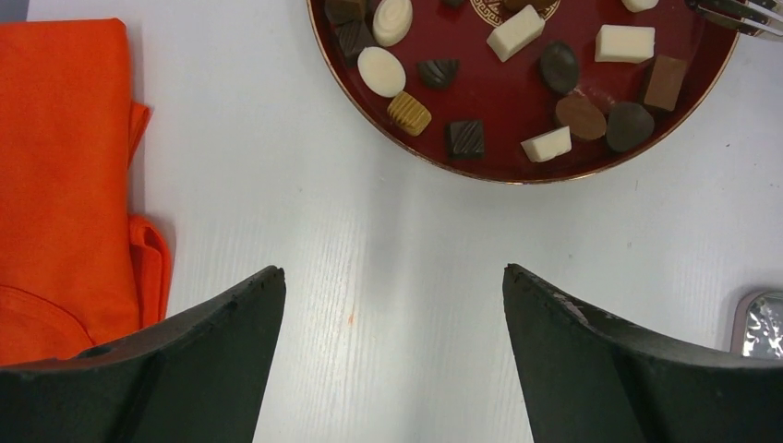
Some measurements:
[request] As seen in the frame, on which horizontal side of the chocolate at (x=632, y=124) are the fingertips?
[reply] left
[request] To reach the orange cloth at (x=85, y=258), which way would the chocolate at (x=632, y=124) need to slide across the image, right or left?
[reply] left
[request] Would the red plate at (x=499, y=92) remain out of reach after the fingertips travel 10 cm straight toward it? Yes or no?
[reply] yes
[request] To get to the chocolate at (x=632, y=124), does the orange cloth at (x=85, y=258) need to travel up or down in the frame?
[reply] up
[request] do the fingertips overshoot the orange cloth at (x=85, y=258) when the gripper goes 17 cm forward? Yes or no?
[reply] yes
